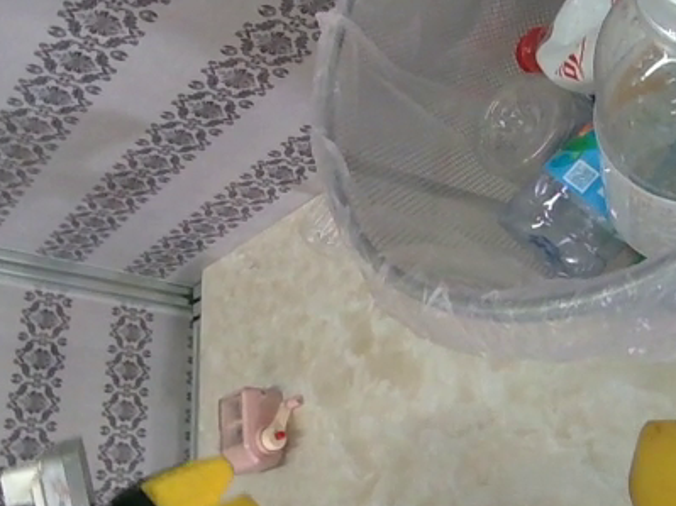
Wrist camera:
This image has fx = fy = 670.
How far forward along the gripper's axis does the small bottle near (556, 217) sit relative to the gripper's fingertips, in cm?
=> The small bottle near (556, 217): 23.0 cm.
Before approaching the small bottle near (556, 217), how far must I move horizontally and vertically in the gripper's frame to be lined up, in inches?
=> Go 5.1 in to the right and 3.2 in down.
